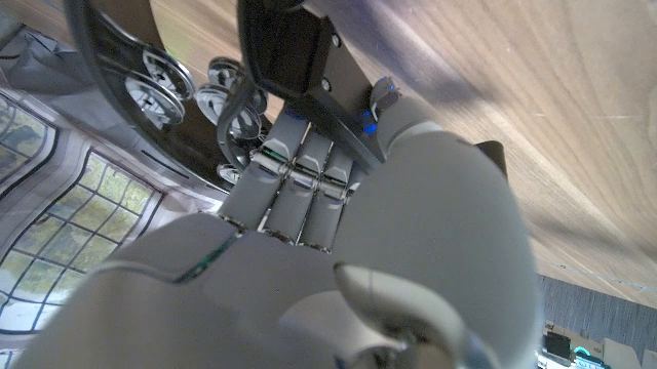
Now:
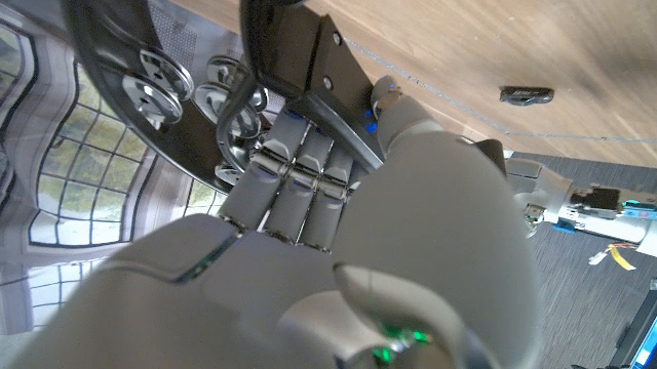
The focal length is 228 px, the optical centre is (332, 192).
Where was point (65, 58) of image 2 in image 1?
[81, 147]
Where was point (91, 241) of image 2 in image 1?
[34, 327]
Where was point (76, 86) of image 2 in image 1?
[82, 169]
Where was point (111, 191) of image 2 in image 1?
[78, 272]
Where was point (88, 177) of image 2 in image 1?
[59, 256]
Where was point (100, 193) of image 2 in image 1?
[65, 273]
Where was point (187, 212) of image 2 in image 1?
hidden
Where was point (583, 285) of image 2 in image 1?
out of view
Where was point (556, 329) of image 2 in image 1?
out of view
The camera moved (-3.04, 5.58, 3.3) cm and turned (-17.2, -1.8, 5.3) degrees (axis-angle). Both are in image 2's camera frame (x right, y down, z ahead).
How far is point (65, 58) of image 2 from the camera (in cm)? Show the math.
Same point in image 1: (81, 147)
Lens distortion: small, but non-square pixels can throw off triangulation
Depth by eye ≈ 46.0 cm
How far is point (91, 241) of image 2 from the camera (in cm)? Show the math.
Same point in image 1: (34, 327)
Lens distortion: small, but non-square pixels can throw off triangulation
Depth by eye ≈ 53.2 cm
